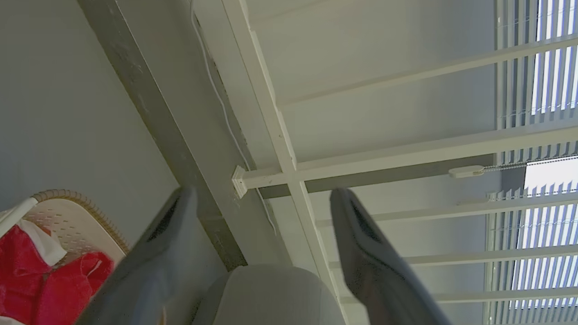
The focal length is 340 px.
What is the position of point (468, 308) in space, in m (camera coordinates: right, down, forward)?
(0.629, 0.517, 1.226)

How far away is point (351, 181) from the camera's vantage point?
1137 mm

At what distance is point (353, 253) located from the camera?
8.2 centimetres

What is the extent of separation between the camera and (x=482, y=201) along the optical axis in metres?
1.06

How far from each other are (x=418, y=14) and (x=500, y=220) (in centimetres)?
61.1

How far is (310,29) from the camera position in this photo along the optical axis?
935 mm

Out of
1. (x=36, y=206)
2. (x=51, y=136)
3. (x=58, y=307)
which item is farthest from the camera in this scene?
(x=51, y=136)

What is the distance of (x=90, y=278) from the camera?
1.394ft

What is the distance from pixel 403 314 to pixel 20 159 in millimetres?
541

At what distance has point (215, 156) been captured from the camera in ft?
2.81

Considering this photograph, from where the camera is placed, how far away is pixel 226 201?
87.4cm

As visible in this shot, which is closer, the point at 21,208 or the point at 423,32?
the point at 21,208

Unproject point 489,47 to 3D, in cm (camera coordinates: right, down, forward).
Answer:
(50.0, -28.9, 90.8)

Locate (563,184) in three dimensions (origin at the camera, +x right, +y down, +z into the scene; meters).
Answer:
(0.715, 0.059, 0.941)

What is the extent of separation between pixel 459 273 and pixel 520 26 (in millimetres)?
750

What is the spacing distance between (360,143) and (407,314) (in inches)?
42.19

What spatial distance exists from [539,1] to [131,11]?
0.84 meters

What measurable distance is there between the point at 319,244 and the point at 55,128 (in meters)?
0.77

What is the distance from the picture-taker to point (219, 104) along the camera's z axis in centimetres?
92.5

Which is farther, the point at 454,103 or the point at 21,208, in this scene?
the point at 454,103

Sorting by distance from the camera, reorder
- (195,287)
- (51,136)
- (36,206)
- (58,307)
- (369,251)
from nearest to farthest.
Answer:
1. (369,251)
2. (36,206)
3. (58,307)
4. (51,136)
5. (195,287)

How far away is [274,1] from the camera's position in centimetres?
90.4

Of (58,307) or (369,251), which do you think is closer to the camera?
(369,251)
